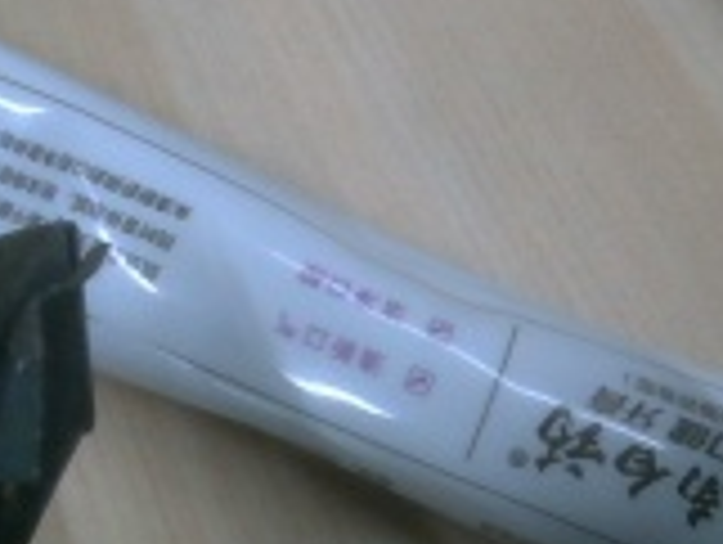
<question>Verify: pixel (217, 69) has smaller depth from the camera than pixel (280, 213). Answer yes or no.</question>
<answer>No.</answer>
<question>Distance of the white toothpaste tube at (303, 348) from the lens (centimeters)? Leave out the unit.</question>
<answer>11.8</answer>
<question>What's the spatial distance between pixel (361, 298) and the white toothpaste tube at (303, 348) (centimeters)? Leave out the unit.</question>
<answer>0.9</answer>
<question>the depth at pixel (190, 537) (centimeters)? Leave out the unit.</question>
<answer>13.5</answer>
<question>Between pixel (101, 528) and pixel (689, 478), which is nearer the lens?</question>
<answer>pixel (689, 478)</answer>
